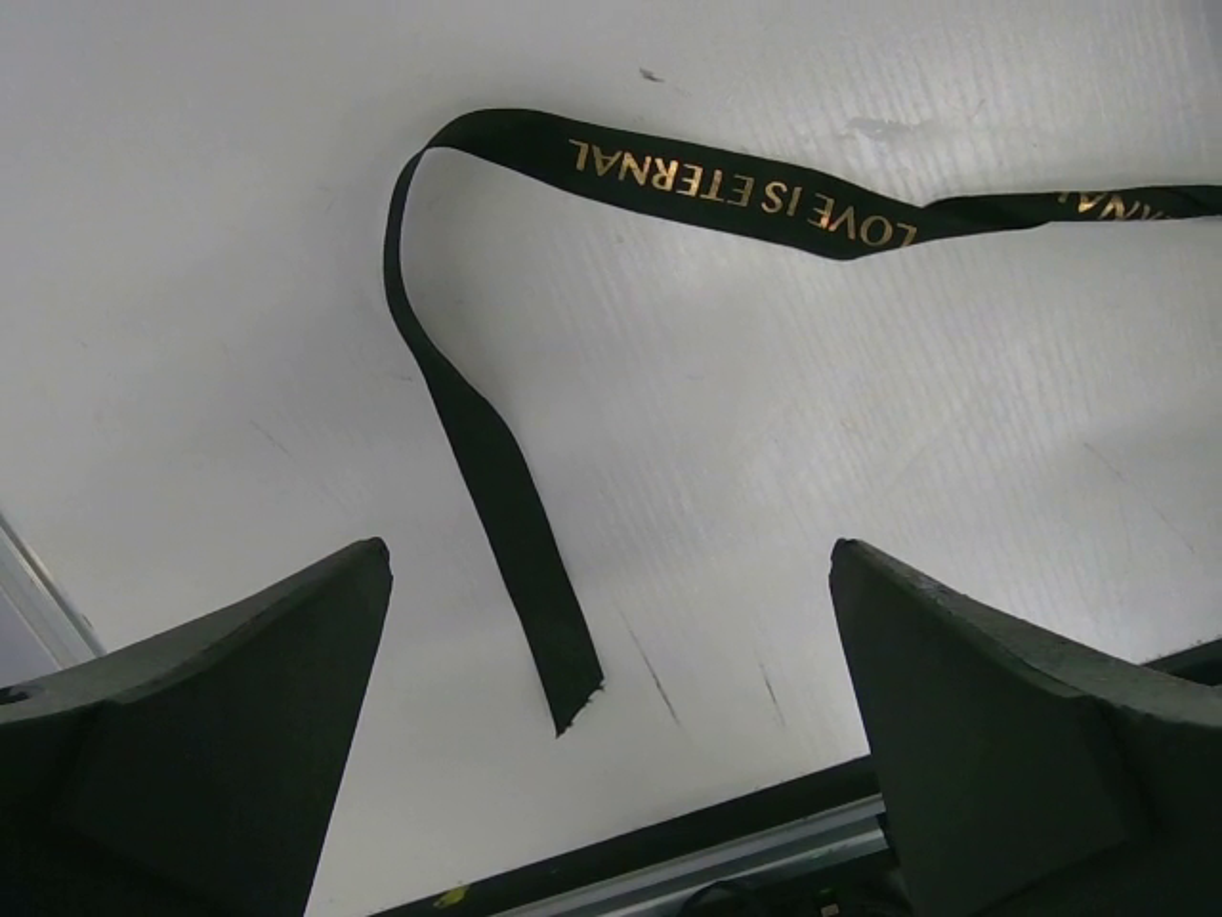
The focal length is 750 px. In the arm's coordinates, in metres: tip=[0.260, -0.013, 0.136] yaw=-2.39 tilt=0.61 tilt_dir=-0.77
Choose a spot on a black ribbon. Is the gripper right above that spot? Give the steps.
Black ribbon: at (812, 211)
Where the gripper would land: (624, 424)
Offset right in the picture ≈ 0.061 m
Offset up in the picture ≈ 0.072 m
Picture right, in the arm's axes = (cos(yaw), sin(yaw)) = (cos(-2.39), sin(-2.39)) = (-0.731, -0.683)
Picture up, in the arm's axes = (-sin(yaw), cos(yaw)) = (0.683, -0.731)
Move = offset right × picture right + offset up × picture up = 0.061 × (-0.731, -0.683) + 0.072 × (0.683, -0.731) = (0.005, -0.094) m
Target = tip + move = (0.260, -0.013) + (0.005, -0.094) = (0.265, -0.107) m
Distance to move = √(0.005² + (-0.094)²) = 0.094 m
Lined up (within 0.02 m)? 0.094 ≥ 0.02, so no
